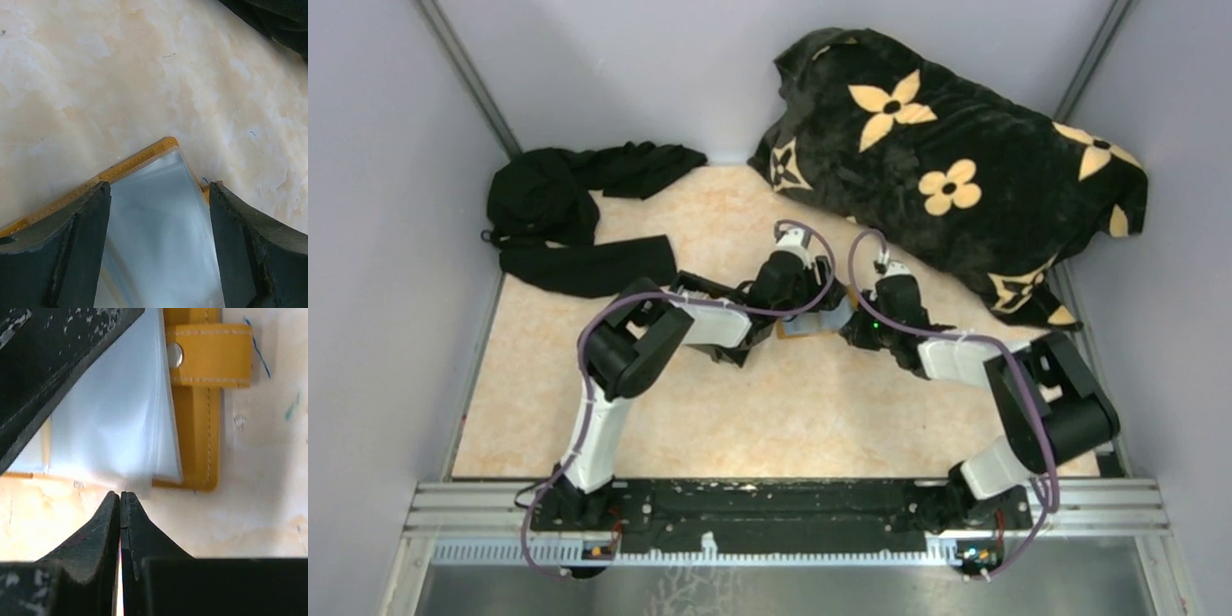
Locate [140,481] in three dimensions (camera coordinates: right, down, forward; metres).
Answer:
(-0.006, 0.008, 0.148)

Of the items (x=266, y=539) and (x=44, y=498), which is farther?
(x=44, y=498)

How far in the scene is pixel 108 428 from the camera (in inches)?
5.89

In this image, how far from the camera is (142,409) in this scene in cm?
14.1

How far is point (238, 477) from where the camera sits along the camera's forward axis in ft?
0.460

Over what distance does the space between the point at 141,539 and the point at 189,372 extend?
0.234 feet

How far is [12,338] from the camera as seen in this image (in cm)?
8.9

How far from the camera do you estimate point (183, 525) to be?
15.3 cm

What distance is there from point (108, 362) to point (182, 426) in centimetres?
4.2

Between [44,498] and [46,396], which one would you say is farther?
[44,498]

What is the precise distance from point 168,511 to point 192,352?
69 mm

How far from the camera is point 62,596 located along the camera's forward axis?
0.033 m

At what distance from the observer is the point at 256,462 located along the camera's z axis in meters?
0.137

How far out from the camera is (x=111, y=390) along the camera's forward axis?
0.146m

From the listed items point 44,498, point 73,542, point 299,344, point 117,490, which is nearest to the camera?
point 73,542

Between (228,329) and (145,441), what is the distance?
0.053 meters

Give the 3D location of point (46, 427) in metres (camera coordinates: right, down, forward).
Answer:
(-0.053, -0.017, 0.164)

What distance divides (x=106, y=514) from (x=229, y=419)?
6.3 centimetres

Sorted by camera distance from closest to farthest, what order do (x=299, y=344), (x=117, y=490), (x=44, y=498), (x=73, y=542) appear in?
1. (x=73, y=542)
2. (x=299, y=344)
3. (x=117, y=490)
4. (x=44, y=498)

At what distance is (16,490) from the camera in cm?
19.3

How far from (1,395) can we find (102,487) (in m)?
0.081

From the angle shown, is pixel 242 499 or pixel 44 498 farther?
pixel 44 498

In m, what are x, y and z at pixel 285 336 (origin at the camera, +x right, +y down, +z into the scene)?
(0.047, -0.046, 0.125)
